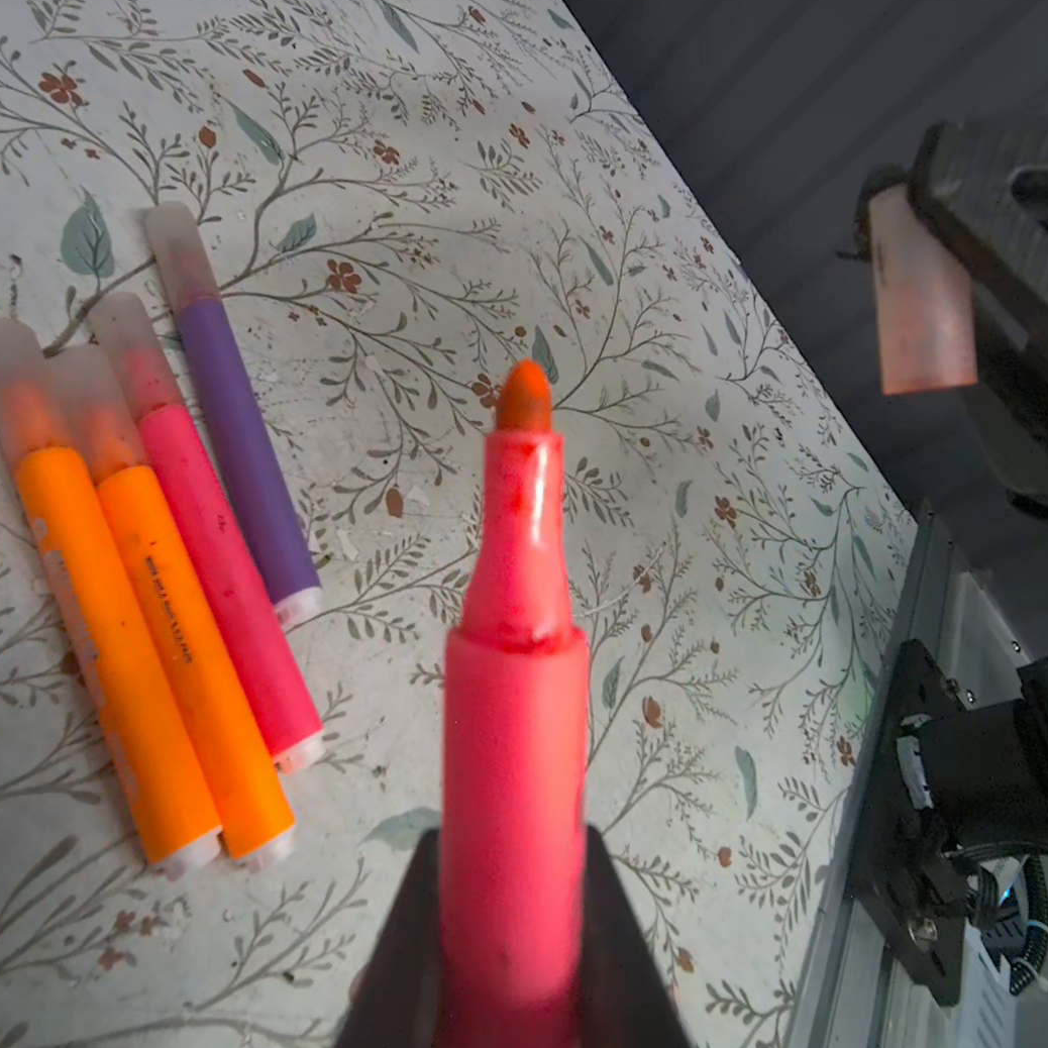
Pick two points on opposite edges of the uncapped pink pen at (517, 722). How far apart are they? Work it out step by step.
Actual size: about 1.4 cm
Edges: (444, 721), (589, 723)
Apparent size = sqrt((589 - 444)^2 + (723 - 721)^2) = 145 px
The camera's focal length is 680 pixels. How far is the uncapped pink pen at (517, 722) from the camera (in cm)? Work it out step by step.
Distance = focal length * actual size / apparent size = 680 * 1.4 / 145 = 6.6 cm
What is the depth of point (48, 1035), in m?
0.132
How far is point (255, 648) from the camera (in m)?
0.176
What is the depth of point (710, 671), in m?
0.310
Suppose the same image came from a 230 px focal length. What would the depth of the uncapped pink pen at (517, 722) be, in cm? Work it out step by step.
Distance = focal length * actual size / apparent size = 230 * 1.4 / 145 = 2.2 cm
